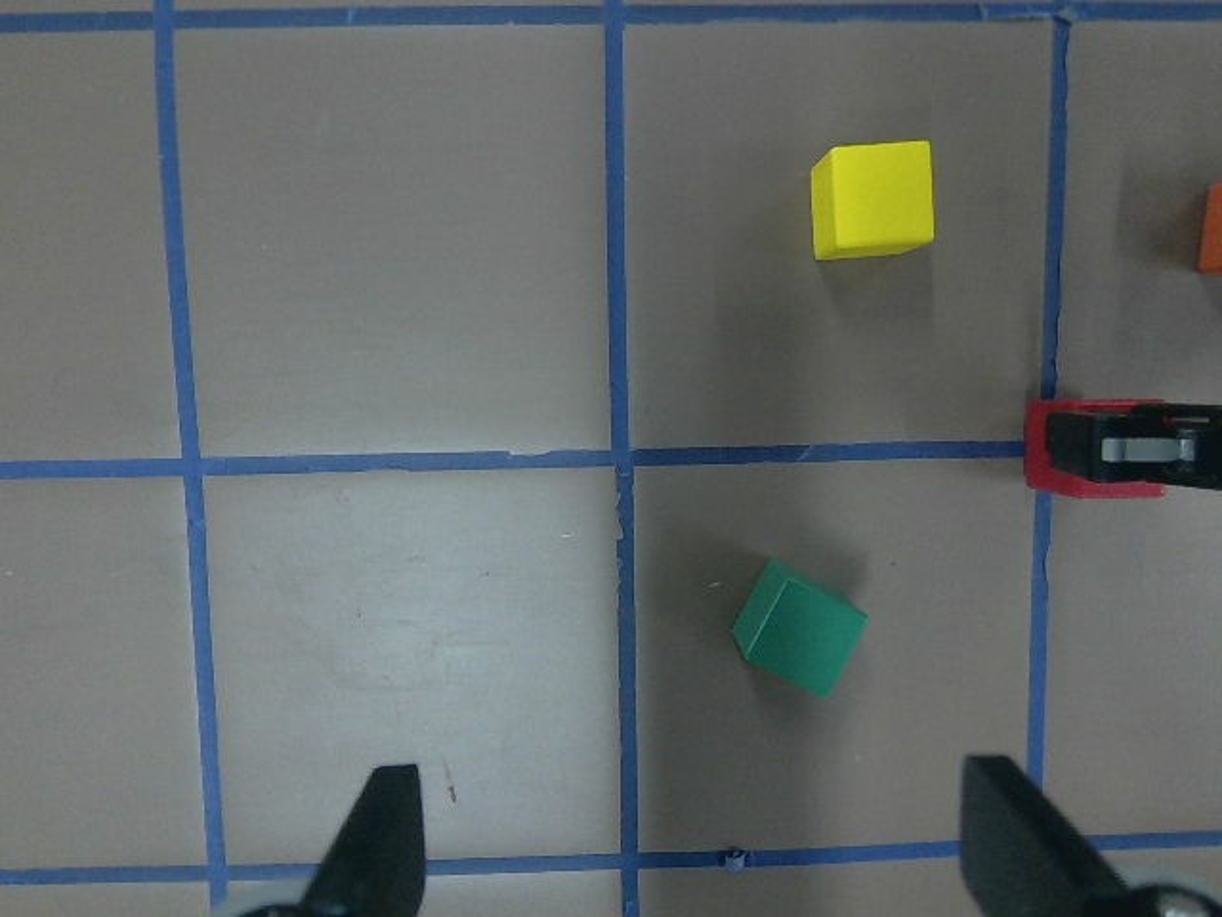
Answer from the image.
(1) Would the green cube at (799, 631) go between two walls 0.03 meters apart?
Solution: No.
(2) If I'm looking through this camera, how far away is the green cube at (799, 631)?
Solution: The range from the camera to the green cube at (799, 631) is 18.1 inches.
